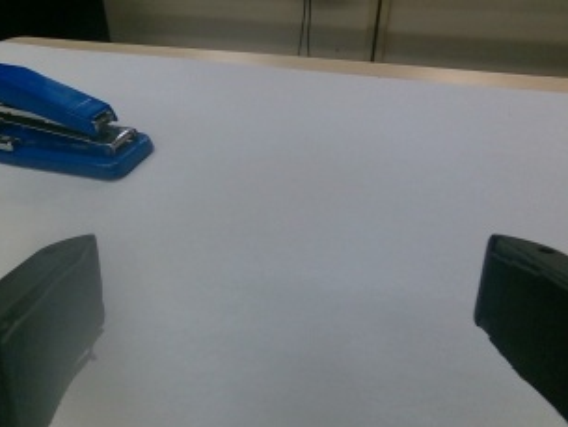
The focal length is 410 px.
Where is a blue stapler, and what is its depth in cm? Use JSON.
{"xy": [53, 131], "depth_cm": 27.2}
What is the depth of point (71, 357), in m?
0.076
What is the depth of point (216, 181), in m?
0.255
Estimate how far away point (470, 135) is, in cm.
27.9
